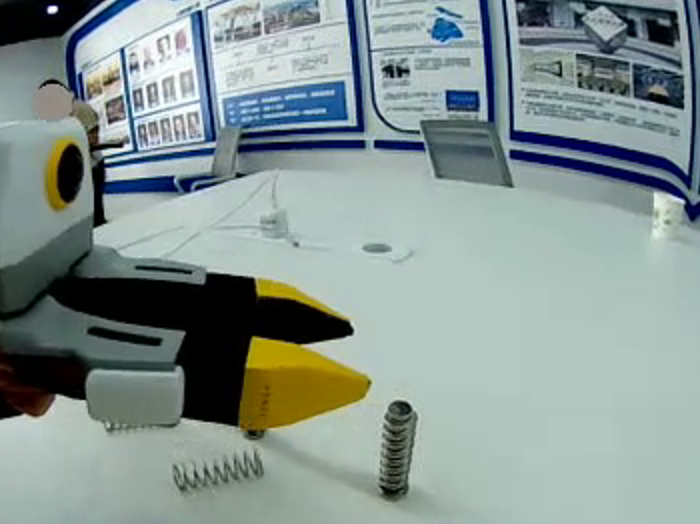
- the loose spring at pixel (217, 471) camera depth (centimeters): 20
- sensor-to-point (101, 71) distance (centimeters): 338
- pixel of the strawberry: Not visible
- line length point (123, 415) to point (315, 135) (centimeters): 261
